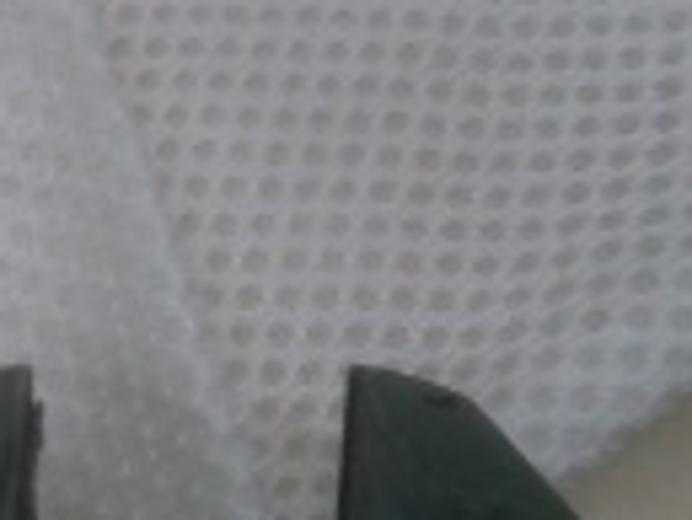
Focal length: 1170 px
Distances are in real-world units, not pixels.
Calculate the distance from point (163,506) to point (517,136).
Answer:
about 6.0 cm
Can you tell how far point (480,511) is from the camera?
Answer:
about 7.7 cm
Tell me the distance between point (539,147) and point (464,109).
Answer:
about 0.9 cm
